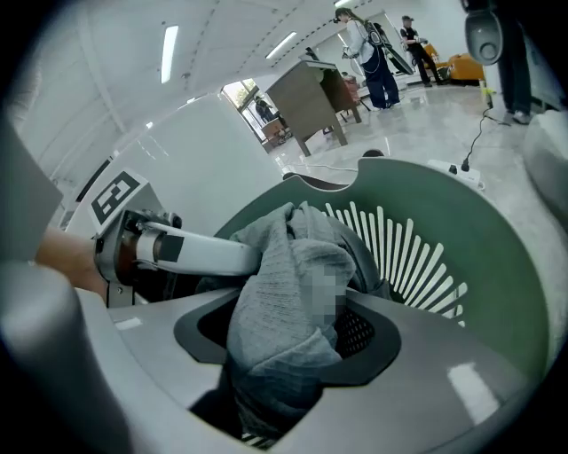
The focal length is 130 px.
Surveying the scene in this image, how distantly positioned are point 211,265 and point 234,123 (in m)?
0.364

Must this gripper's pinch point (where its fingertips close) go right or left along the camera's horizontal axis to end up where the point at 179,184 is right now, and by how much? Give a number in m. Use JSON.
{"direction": "left", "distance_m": 0.212}

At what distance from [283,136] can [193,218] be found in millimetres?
4353

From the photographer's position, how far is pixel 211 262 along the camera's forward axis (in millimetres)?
81

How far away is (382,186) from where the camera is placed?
118 mm

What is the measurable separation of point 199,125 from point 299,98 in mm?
1013

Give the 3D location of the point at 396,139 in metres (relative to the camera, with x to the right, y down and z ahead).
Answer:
(0.701, -0.517, 0.621)

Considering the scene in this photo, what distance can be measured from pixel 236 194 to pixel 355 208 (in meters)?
0.265

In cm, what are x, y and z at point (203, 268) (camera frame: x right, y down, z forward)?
(-5.4, 3.1, 7.8)

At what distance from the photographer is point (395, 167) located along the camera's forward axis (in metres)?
0.092

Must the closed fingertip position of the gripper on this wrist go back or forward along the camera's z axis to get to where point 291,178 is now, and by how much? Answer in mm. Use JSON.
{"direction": "forward", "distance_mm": 87}

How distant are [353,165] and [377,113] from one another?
1359mm

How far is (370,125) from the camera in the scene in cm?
102.2

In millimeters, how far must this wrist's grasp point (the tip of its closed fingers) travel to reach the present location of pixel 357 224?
147

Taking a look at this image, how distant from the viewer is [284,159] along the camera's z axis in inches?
71.51

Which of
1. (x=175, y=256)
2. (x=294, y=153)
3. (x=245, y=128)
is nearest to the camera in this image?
(x=175, y=256)

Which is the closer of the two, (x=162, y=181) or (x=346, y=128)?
(x=162, y=181)

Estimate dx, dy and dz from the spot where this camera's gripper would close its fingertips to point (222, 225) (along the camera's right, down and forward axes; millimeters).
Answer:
(-141, -43, 193)

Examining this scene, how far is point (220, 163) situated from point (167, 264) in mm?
279

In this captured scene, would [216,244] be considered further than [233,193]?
No

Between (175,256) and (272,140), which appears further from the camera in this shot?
(272,140)

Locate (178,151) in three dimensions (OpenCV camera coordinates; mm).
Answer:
(-224, -148, 220)

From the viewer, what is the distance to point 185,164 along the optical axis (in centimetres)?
23.4

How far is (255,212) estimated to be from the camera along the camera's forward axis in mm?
220

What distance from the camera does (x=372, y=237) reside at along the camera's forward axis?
17.4 cm

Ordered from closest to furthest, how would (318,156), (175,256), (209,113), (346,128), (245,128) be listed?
(175,256) < (209,113) < (245,128) < (318,156) < (346,128)

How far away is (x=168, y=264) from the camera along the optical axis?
0.227 ft
